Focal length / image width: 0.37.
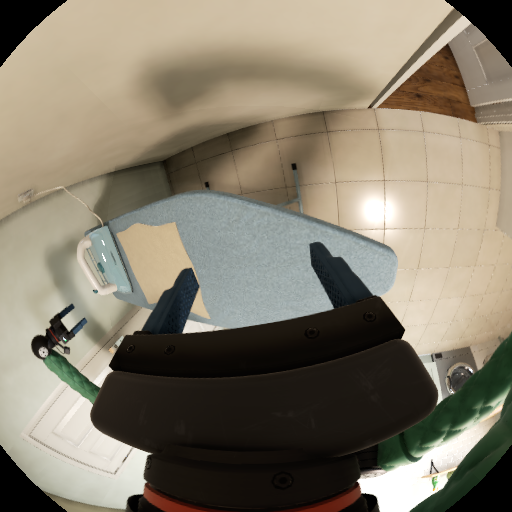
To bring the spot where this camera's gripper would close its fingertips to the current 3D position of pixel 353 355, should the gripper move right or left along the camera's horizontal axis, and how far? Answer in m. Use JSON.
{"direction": "right", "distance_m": 0.032}

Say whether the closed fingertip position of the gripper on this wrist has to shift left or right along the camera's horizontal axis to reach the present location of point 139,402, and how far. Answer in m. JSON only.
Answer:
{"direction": "left", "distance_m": 0.032}

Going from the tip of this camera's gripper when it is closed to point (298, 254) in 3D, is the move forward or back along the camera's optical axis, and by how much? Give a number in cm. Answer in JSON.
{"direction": "forward", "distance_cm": 17.1}

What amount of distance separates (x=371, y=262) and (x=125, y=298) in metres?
0.93

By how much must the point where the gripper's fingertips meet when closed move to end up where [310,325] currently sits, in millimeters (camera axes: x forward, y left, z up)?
(-94, -22, -15)

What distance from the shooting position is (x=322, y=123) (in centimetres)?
84.7

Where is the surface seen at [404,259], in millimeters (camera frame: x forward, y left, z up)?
(1030, -1009, -24)

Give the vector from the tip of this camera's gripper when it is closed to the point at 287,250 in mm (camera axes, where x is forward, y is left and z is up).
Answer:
(174, -58, 18)

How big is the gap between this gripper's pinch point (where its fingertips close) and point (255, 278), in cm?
23.3

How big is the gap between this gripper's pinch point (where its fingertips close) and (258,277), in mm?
229

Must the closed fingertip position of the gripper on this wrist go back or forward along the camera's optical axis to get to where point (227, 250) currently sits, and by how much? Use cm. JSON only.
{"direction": "forward", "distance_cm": 22.0}

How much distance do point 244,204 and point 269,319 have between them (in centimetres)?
26.7

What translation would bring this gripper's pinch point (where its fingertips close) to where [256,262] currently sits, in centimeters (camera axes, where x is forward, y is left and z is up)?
(21.0, -0.5, -0.4)

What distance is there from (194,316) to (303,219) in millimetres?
436

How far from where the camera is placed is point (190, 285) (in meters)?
0.14

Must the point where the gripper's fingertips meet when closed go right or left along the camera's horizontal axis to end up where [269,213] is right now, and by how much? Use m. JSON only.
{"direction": "right", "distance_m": 0.026}

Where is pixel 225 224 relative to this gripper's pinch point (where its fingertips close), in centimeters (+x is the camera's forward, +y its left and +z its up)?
(19.2, 5.2, 6.6)

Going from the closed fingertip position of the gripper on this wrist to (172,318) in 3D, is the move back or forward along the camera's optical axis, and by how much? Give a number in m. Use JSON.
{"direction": "back", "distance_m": 0.048}

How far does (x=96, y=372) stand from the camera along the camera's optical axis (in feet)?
2.42

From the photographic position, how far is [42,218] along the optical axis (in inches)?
20.52
